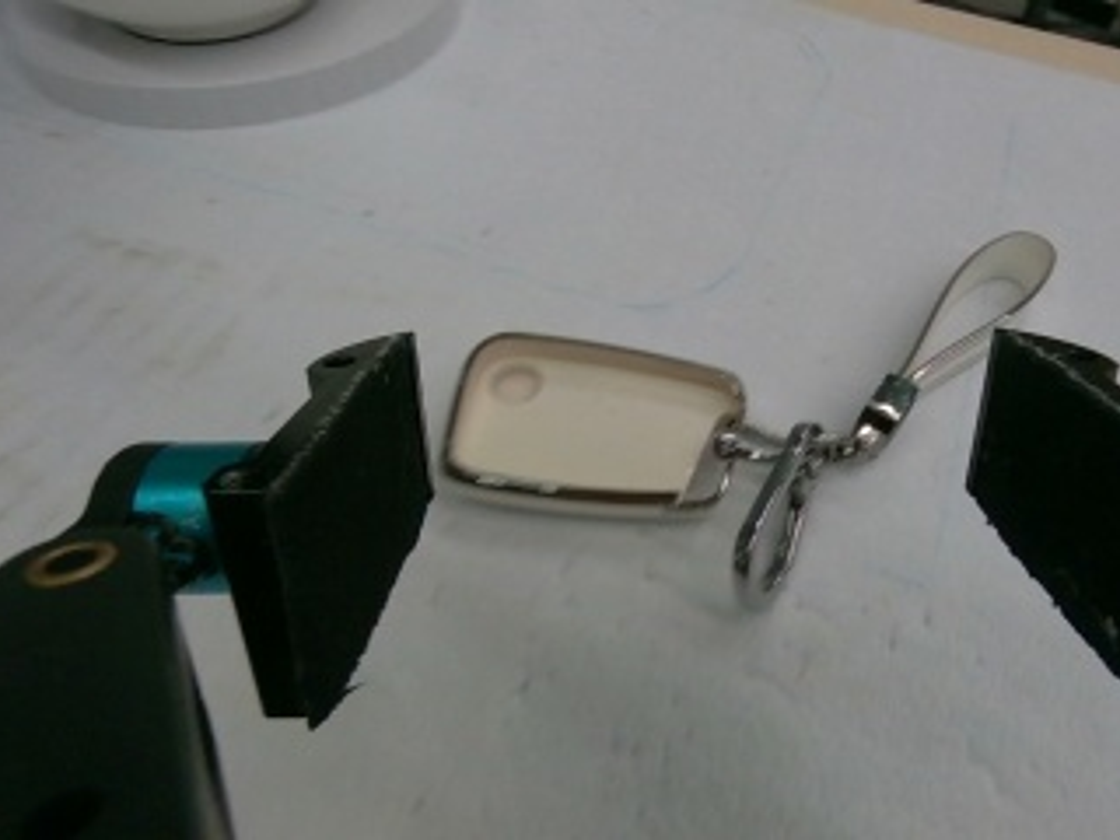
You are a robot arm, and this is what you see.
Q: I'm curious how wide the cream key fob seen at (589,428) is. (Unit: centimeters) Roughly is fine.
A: 4
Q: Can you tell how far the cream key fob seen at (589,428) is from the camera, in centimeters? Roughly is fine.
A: 17
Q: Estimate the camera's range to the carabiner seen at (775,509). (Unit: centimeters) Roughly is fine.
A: 16
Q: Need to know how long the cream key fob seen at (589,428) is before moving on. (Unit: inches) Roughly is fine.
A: 2
